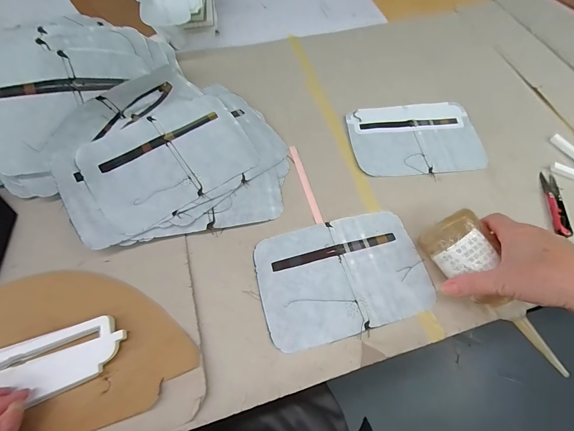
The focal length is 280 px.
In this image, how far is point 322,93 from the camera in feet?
1.52

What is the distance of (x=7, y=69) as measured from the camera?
53.7 centimetres

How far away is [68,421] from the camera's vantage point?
9.95 inches

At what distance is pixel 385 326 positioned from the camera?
304mm

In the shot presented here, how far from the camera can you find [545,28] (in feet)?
1.98

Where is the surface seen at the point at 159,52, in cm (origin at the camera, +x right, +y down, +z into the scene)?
(-18.1, -23.2, 39.9)

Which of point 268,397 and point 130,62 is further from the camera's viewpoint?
point 130,62

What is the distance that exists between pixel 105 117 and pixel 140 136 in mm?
45

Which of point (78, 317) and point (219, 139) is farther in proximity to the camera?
point (219, 139)

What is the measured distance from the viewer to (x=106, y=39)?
361mm

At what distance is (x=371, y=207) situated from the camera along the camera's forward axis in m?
0.37

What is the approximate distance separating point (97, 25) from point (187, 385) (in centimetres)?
45.5

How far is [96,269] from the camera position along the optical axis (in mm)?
317

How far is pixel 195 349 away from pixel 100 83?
344 mm

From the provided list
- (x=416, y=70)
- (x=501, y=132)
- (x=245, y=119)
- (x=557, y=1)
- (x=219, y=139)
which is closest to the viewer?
(x=219, y=139)

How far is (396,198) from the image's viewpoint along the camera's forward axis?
383 mm

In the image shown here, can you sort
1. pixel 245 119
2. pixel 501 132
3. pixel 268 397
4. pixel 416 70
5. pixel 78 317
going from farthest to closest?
pixel 416 70 → pixel 501 132 → pixel 245 119 → pixel 78 317 → pixel 268 397

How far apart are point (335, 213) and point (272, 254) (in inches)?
3.95

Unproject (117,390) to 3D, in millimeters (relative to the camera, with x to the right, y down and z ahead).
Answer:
(-160, 166, 266)

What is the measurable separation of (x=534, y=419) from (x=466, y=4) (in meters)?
1.21

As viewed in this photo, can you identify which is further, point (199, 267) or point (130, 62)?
point (130, 62)

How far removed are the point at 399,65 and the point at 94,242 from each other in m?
0.54

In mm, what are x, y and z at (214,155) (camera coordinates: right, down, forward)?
(-93, -77, 358)
